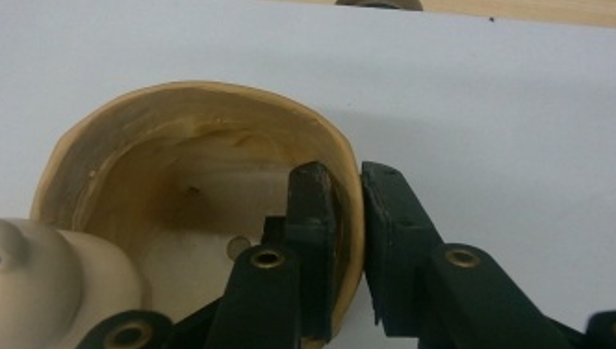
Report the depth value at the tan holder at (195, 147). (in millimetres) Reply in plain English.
The photo places the tan holder at (195, 147) at a depth of 109 mm.
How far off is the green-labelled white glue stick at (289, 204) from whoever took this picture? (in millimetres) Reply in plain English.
I can't tell, because I don't see any green-labelled white glue stick.
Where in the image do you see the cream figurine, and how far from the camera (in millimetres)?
(2, 288), 63 mm
